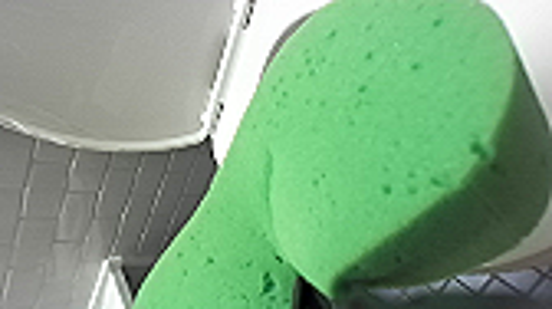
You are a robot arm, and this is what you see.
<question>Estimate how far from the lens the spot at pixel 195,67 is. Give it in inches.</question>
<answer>Depth: 19 inches.</answer>
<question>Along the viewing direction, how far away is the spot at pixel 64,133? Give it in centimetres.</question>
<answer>Somewhere near 41 centimetres.</answer>
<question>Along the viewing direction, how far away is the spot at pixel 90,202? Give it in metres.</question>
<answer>It's about 0.77 metres away.</answer>
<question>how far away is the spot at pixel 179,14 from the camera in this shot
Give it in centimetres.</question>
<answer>Roughly 44 centimetres.</answer>
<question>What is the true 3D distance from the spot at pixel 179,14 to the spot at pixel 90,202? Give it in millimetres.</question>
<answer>Around 585 millimetres, point to point.</answer>
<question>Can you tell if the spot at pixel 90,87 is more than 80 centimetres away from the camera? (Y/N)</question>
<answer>N</answer>
